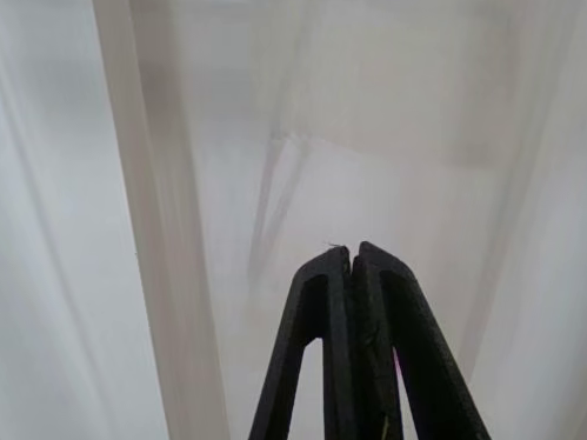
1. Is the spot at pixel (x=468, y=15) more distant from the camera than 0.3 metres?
yes
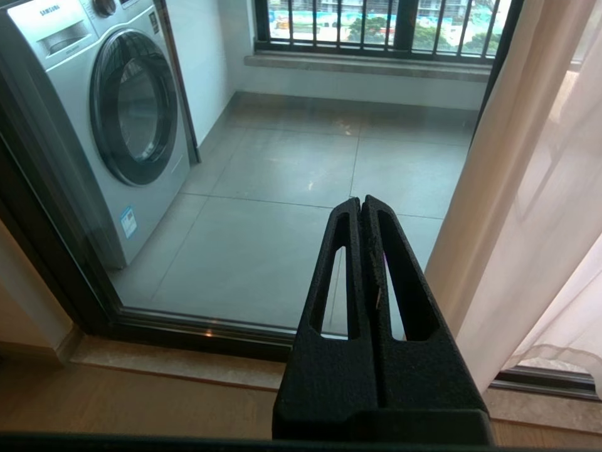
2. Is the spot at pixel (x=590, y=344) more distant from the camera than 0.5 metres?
yes
